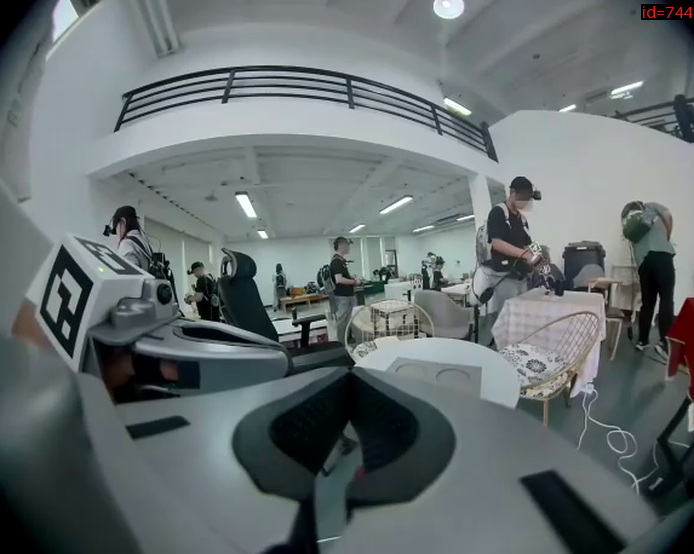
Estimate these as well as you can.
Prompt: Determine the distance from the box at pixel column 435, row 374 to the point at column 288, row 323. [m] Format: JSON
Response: {"result_m": 1.72}

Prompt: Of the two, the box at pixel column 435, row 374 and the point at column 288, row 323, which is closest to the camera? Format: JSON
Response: {"result": "box at pixel column 435, row 374"}

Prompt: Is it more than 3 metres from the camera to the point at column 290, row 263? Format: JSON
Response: {"result": true}

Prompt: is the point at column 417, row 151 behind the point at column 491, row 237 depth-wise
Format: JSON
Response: {"result": true}

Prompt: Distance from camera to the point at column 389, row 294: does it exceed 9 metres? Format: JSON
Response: {"result": false}

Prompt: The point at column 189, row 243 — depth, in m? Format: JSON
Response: {"result_m": 3.96}

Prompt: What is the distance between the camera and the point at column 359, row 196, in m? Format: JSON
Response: {"result_m": 3.68}

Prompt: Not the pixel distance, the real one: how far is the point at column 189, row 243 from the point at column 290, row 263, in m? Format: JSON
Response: {"result_m": 2.90}

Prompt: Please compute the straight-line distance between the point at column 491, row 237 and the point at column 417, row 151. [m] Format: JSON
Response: {"result_m": 1.48}

